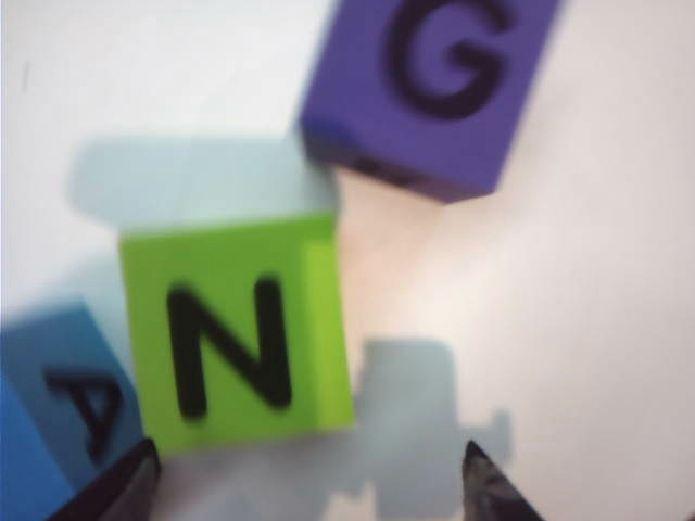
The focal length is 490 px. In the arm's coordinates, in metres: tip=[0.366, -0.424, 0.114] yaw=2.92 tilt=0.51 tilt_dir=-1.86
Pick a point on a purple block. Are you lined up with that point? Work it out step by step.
Purple block: at (418, 91)
Where the gripper would land: (313, 421)
Gap right in the picture ≈ 0.021 m
Gap up in the picture ≈ 0.078 m
Picture right, in the arm's axes = (cos(yaw), sin(yaw)) = (cos(2.92), sin(2.92)) = (-0.976, 0.220)
Picture up, in the arm's axes = (-sin(yaw), cos(yaw)) = (-0.220, -0.976)
Move = gap right × picture right + gap up × picture up = 0.021 × (-0.976, 0.220) + 0.078 × (-0.220, -0.976) = (-0.038, -0.072) m
Goal = tip + move = (0.366, -0.424) + (-0.038, -0.072) = (0.328, -0.496) m
Distance to move = √((-0.038)² + (-0.072)²) = 0.081 m
Lined up (within 0.02 m)? 0.081 ≥ 0.02, so no
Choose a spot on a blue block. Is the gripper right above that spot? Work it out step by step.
Blue block: at (76, 393)
Where the gripper would land: (313, 421)
Gap right in the picture ≈ -0.065 m
Gap up in the picture ≈ 0.001 m
Picture right, in the arm's axes = (cos(yaw), sin(yaw)) = (cos(2.92), sin(2.92)) = (-0.976, 0.220)
Picture up, in the arm's axes = (-sin(yaw), cos(yaw)) = (-0.220, -0.976)
Move = gap right × picture right + gap up × picture up = -0.065 × (-0.976, 0.220) + 0.001 × (-0.220, -0.976) = (0.063, -0.015) m
Goal = tip + move = (0.366, -0.424) + (0.063, -0.015) = (0.429, -0.439) m
Distance to move = √(0.063² + (-0.015)²) = 0.065 m
Lined up (within 0.02 m)? 0.065 ≥ 0.02, so no
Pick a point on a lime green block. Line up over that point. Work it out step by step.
Lime green block: at (220, 263)
Where the gripper would land: (313, 421)
Gap right in the picture ≈ -0.023 m
Gap up in the picture ≈ 0.037 m
Picture right, in the arm's axes = (cos(yaw), sin(yaw)) = (cos(2.92), sin(2.92)) = (-0.976, 0.220)
Picture up, in the arm's axes = (-sin(yaw), cos(yaw)) = (-0.220, -0.976)
Move = gap right × picture right + gap up × picture up = -0.023 × (-0.976, 0.220) + 0.037 × (-0.220, -0.976) = (0.014, -0.041) m
Goal = tip + move = (0.366, -0.424) + (0.014, -0.041) = (0.380, -0.465) m
Distance to move = √(0.014² + (-0.041)²) = 0.043 m
Already lined up (within 0.02 m)? 0.043 ≥ 0.02, so no
